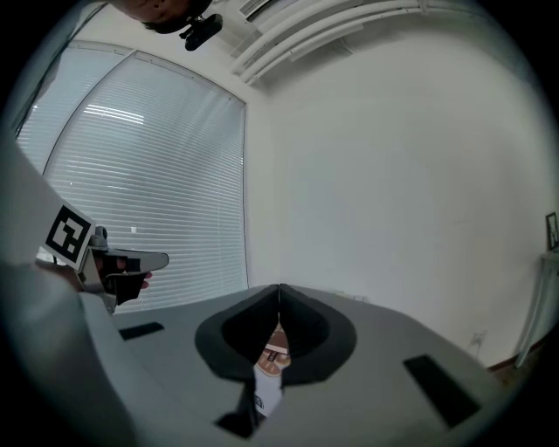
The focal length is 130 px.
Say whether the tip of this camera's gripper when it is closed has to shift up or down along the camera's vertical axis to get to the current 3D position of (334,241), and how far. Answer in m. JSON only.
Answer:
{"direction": "down", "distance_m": 0.062}

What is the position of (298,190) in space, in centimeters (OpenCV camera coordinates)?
(12.6, -21.7, 90.6)

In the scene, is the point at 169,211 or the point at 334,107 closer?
the point at 169,211

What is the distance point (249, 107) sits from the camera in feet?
3.082

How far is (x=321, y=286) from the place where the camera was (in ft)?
2.471

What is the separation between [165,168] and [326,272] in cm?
104.1

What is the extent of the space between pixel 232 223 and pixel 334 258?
63.3 cm

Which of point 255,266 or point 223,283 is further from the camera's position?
point 255,266

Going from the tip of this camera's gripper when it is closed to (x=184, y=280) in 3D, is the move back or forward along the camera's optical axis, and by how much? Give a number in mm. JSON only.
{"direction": "forward", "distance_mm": 403}

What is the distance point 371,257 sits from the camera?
0.592 meters

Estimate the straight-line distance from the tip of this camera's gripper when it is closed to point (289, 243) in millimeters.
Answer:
831

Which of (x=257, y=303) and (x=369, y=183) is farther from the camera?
(x=369, y=183)

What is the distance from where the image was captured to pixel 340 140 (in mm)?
717

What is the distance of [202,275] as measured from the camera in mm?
577

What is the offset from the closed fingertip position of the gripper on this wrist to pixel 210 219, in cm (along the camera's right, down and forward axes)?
(-36.4, -6.4, 55.2)

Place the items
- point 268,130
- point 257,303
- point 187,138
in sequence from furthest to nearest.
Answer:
point 268,130
point 187,138
point 257,303

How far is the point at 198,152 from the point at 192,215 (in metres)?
0.368

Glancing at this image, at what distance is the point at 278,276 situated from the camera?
934 mm

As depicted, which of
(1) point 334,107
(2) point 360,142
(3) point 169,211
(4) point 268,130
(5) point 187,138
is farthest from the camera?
(4) point 268,130

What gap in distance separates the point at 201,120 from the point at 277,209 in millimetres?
822

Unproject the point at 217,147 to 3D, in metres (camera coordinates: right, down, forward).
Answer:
(-0.396, -0.474, 0.730)

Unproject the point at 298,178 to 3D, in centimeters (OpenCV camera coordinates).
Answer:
(12.8, -30.7, 90.8)

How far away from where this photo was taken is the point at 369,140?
1.975ft

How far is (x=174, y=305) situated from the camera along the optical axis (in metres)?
0.444

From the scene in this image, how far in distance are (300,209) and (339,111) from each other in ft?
2.456

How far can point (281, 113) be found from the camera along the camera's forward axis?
3.435 ft

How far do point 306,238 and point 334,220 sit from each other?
22.2 cm
